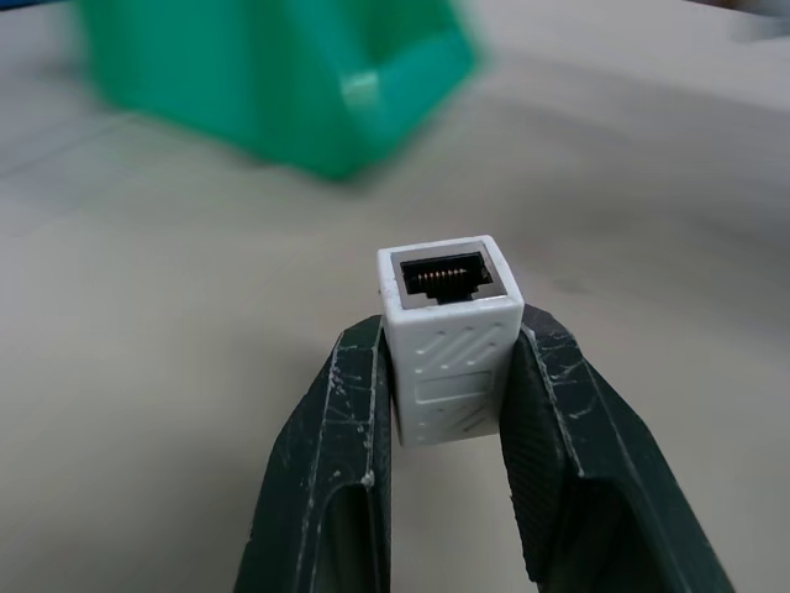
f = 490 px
(1) 0.33 in wide hole, the white coupler near x=449, y=334 pass or not
Solution: Nope.
(2) Before I go further, how long is the white coupler near x=449, y=334 (inches)? Tell me briefly.
Solution: around 1.4 in
(3) In this picture, how far from the camera is the white coupler near x=449, y=334 (inches)? Tell me briefly.
Solution: It's about 3.0 in away.
